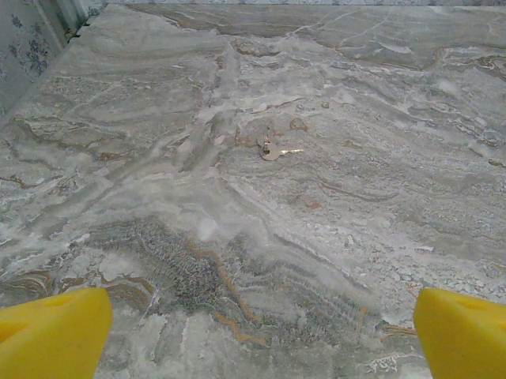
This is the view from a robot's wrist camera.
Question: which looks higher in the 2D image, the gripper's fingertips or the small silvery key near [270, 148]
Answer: The small silvery key near [270, 148].

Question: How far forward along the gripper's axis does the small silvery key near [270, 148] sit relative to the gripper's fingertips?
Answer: Approximately 0.146 m.

